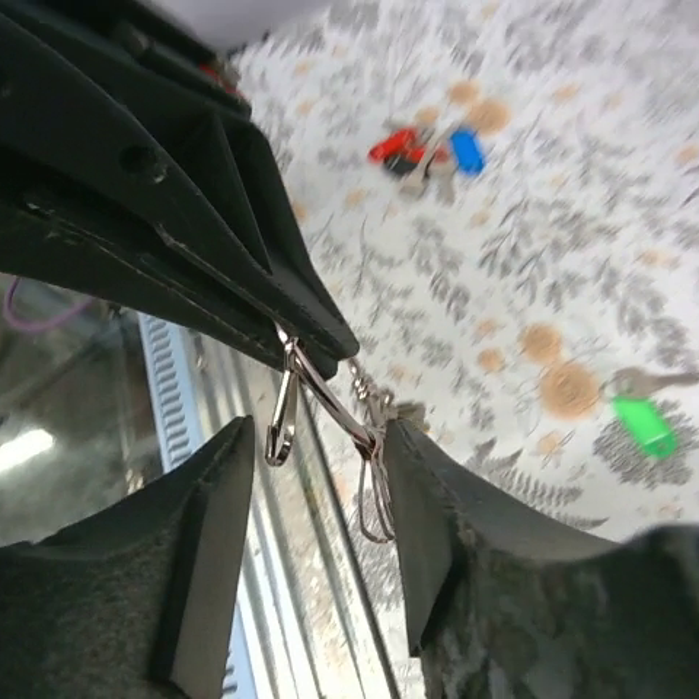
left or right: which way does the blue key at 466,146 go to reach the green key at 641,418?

right

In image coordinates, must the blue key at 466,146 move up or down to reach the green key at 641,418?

down

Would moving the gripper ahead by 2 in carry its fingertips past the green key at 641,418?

no

